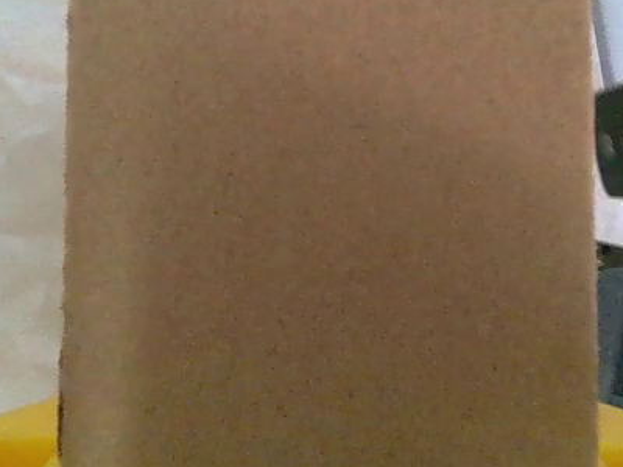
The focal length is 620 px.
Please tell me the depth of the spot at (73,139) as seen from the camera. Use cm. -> Roughly 5.5 cm
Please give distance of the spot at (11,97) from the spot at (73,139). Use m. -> Roughly 0.124 m
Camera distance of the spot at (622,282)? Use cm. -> Roughly 17.8 cm
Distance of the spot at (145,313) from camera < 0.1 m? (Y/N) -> Y
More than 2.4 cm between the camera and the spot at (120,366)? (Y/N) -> Y
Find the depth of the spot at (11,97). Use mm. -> Roughly 161 mm
